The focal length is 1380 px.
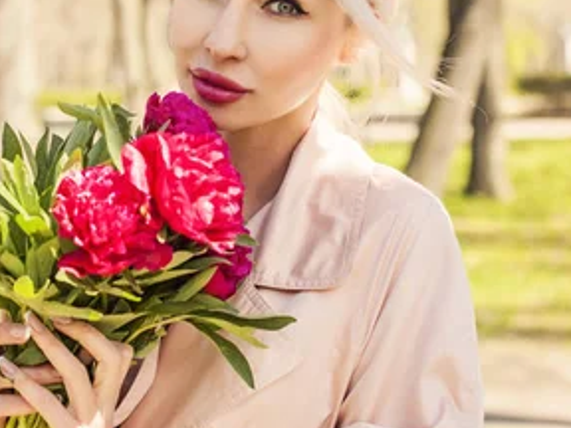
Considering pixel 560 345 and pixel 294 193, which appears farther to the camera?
pixel 560 345

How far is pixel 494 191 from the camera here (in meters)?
18.6

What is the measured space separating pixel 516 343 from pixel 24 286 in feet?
24.8

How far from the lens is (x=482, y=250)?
44.4 feet

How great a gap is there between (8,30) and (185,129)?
9250 millimetres

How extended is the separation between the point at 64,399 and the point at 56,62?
7320 centimetres

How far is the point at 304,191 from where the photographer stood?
2313mm

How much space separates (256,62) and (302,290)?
1.21ft

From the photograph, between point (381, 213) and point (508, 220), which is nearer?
point (381, 213)

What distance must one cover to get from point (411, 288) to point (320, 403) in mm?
227

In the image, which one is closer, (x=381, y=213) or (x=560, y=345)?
(x=381, y=213)

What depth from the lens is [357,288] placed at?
7.21 feet

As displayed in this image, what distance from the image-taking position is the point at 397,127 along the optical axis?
3861 centimetres

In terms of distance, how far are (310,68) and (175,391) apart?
0.56 metres

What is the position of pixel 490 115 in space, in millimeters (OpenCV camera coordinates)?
(2533, -1219, 17356)

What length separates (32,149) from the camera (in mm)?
2151

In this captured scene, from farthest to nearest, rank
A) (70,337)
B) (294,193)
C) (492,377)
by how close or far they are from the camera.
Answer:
(492,377) > (294,193) > (70,337)

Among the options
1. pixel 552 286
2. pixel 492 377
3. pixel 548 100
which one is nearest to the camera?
pixel 492 377

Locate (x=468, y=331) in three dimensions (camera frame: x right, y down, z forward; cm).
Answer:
(28, 18, 217)

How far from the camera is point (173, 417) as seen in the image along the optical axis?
2.17 m

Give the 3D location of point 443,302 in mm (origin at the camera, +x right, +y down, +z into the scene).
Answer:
(241, 135, 2165)

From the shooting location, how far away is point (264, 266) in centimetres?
221

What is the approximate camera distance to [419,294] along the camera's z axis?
2175mm
